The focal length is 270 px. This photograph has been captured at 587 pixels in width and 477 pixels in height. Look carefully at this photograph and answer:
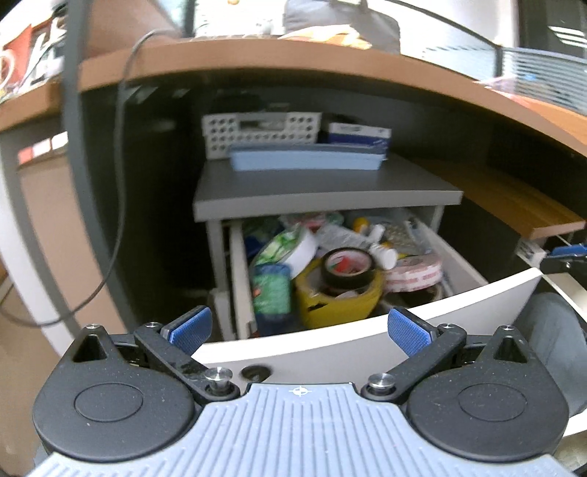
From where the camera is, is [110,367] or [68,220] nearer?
[110,367]

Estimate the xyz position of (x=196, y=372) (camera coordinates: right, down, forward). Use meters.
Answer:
(-0.030, 0.037, 0.066)

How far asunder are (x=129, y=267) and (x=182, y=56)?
8.98 inches

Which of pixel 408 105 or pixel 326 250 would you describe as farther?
pixel 408 105

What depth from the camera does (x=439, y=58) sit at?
732mm

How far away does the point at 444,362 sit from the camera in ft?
0.24

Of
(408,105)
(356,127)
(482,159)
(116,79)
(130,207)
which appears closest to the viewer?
(116,79)

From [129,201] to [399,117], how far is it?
2.827 feet

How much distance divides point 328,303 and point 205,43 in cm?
27.0

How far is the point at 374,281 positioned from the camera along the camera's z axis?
32.1 cm

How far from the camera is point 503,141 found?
34.64 inches

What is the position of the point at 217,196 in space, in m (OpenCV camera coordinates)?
(-0.103, -0.054, 0.317)

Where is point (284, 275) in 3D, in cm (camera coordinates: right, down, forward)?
(-1.9, 3.7, 29.1)

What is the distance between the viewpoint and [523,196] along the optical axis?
0.53 meters

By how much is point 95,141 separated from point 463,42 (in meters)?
1.18

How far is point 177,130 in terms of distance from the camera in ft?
1.81

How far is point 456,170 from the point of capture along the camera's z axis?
636 mm

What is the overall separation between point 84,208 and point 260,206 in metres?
0.20

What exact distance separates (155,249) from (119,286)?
15.0cm

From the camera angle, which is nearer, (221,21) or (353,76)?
(353,76)

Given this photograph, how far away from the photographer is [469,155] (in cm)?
98.1

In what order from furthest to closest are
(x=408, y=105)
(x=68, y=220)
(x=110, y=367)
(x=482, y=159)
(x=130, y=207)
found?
1. (x=482, y=159)
2. (x=408, y=105)
3. (x=130, y=207)
4. (x=68, y=220)
5. (x=110, y=367)

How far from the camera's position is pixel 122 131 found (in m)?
0.24
